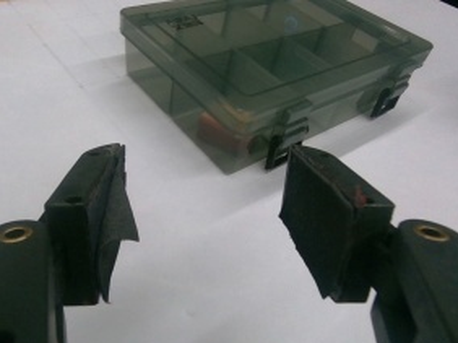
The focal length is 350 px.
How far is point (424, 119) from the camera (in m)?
0.289
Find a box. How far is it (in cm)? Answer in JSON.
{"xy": [259, 69], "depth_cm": 22.0}
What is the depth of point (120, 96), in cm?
25.4
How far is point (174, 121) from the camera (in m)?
0.241
